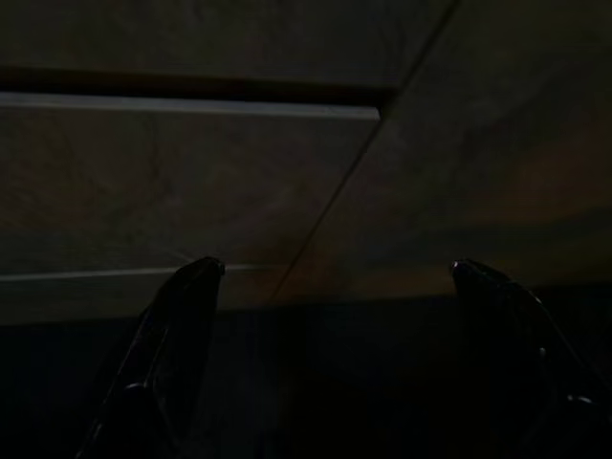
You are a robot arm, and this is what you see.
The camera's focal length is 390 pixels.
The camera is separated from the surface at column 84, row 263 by 13.2 in.
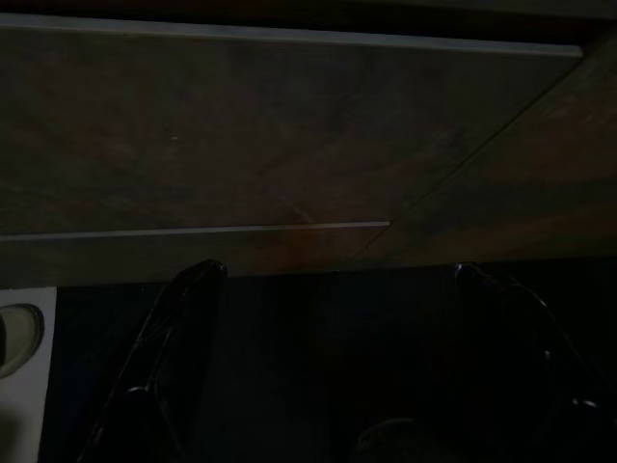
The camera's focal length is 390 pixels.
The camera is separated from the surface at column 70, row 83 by 6.9 in.
